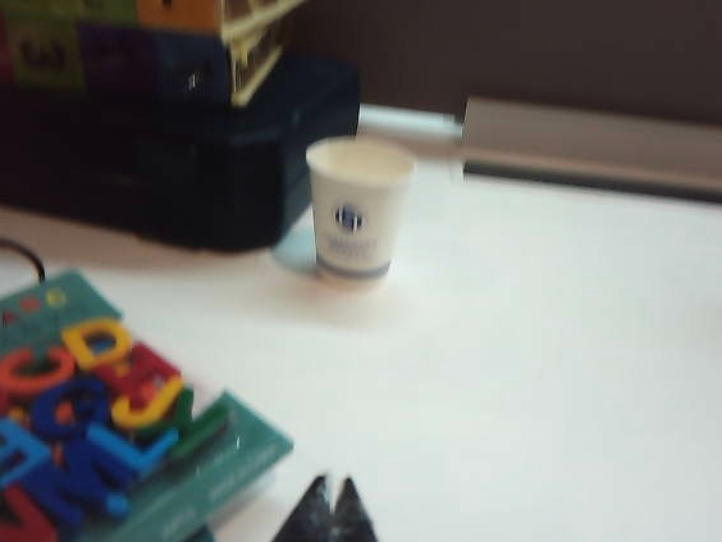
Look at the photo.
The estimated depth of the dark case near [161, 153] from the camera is 402 mm.
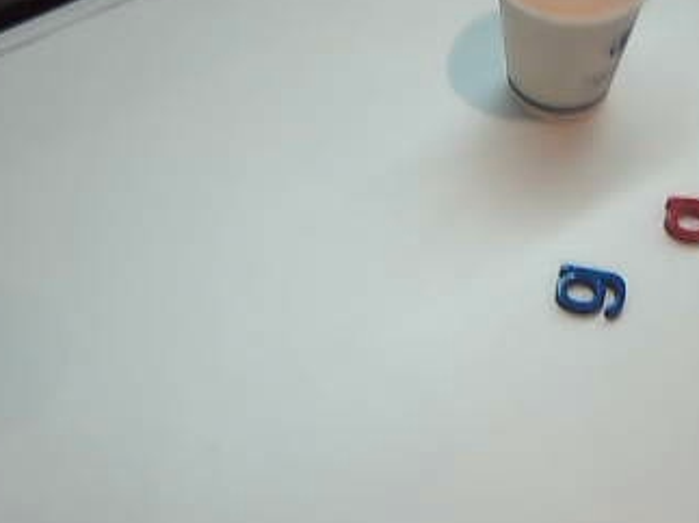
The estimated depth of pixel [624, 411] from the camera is 421 mm.
